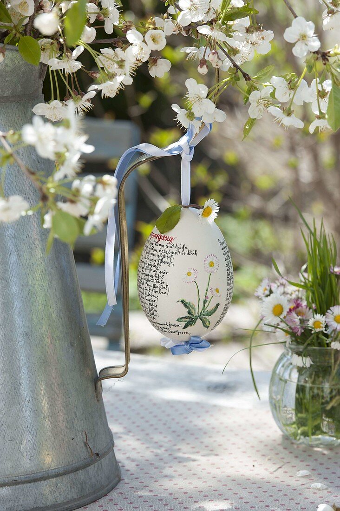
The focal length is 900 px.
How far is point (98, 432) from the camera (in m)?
0.617
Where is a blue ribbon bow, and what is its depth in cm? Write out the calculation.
Position in the image: (191, 346)
Edge pixels: (171, 351), (208, 341)
Size in pixels = sqrt((208 - 171)^2 + (351 - 341)^2) = 38 px
True size: about 2.7 cm
Distance from the camera = focal length * true size / size in pixels = 900 * 2.7 / 38 = 63.9 cm
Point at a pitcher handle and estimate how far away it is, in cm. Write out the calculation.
Position in the image: (124, 279)
Edge pixels: (97, 398), (136, 159)
Size in pixels = sqrt((136 - 97)^2 + (398 - 159)^2) = 242 px
True size: about 16.5 cm
Distance from the camera = focal length * true size / size in pixels = 900 * 16.5 / 242 = 61.4 cm
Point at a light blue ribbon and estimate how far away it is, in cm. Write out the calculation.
Position in the image: (113, 215)
Edge pixels: (98, 324), (190, 123)
Size in pixels = sqrt((190 - 98)^2 + (324 - 123)^2) = 221 px
True size: about 15.3 cm
Distance from the camera = focal length * true size / size in pixels = 900 * 15.3 / 221 = 62.3 cm
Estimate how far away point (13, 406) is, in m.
0.576
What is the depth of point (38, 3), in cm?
54.5
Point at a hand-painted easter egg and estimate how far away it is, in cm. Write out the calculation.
Position in the image: (186, 278)
Edge pixels: (180, 340), (191, 208)
Size in pixels = sqrt((191 - 180)^2 + (340 - 208)^2) = 132 px
True size: about 8.9 cm
Distance from the camera = focal length * true size / size in pixels = 900 * 8.9 / 132 = 60.7 cm
